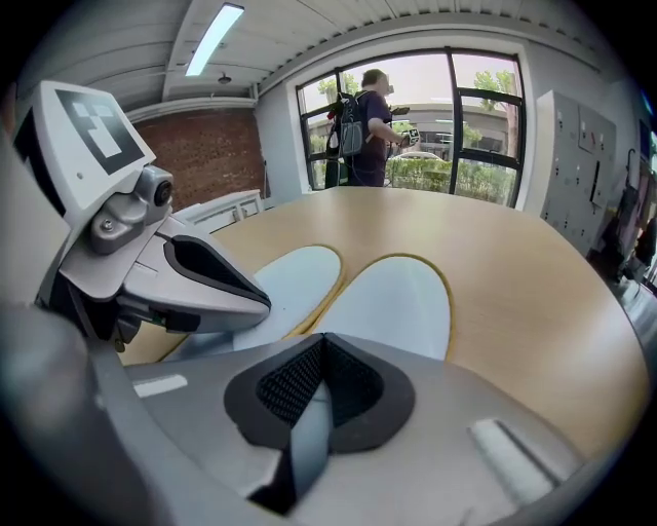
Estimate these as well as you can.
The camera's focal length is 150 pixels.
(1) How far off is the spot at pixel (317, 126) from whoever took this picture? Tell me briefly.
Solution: Looks like 2150mm.
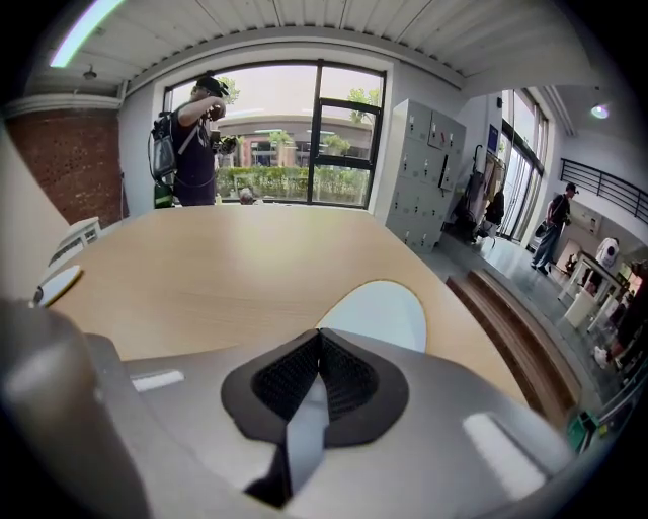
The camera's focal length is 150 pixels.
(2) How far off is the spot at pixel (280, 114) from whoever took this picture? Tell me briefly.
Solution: Looks like 1526mm.
